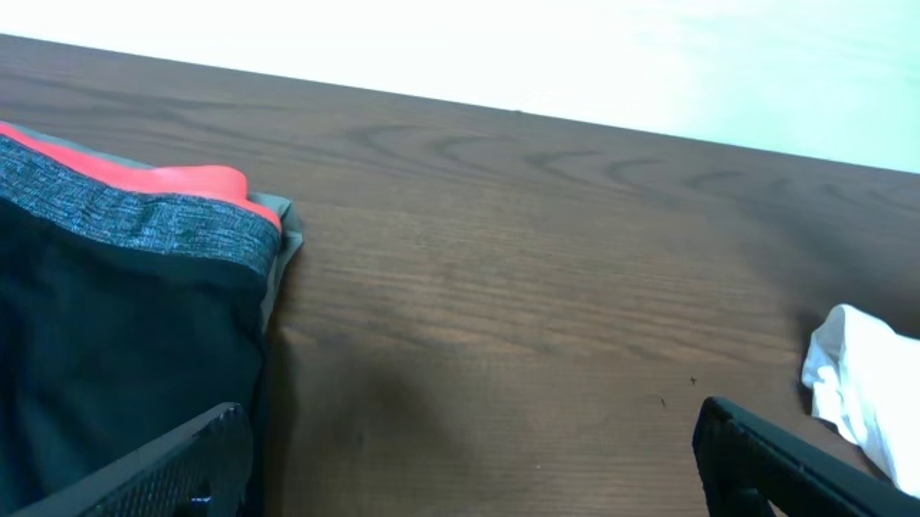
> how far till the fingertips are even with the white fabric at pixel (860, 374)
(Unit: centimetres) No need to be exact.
22 centimetres
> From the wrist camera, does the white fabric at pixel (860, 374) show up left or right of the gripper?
Right
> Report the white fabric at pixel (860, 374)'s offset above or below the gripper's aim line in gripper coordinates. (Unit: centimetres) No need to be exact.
17 centimetres down
